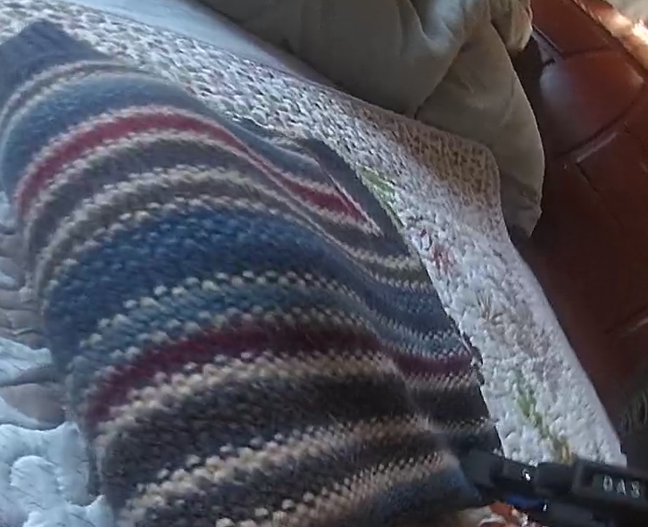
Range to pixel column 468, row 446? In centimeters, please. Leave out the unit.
30.6
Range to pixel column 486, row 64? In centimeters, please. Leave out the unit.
88.3
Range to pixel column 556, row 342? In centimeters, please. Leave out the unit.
79.3
